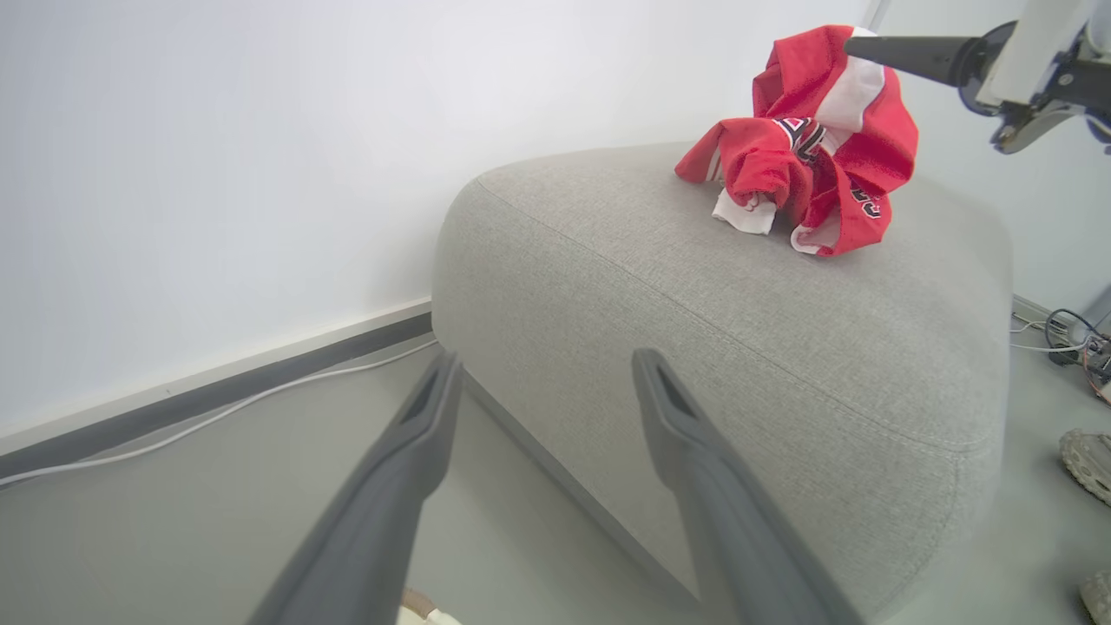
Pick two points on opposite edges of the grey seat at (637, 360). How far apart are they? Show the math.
Physical span ≈ 55.1 cm
Edges: (434, 329), (1005, 418)
Apparent span = sqrt((1005 - 434)^2 + (418 - 329)^2) = 578 px
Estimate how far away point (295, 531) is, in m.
0.455
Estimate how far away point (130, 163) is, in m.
0.379
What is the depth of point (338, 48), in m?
0.444
